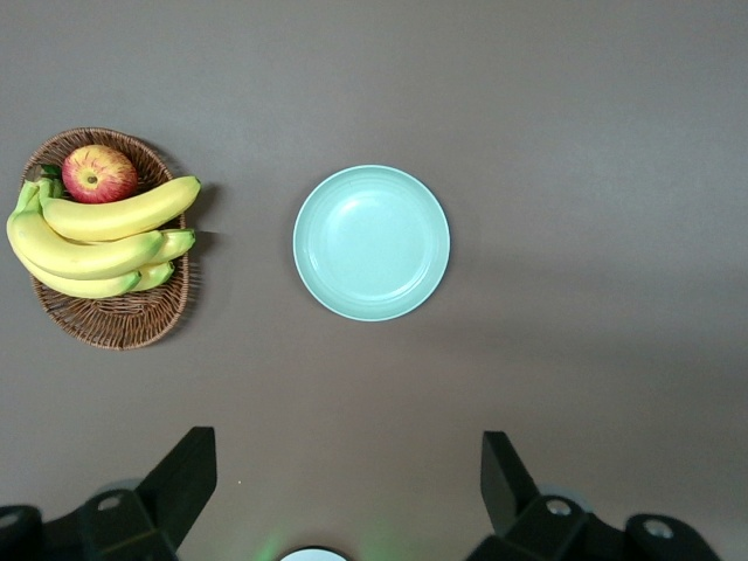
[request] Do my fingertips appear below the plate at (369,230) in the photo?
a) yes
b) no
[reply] a
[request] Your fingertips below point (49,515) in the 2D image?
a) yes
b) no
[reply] b
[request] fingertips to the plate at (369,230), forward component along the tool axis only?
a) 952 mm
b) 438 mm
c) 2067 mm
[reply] b
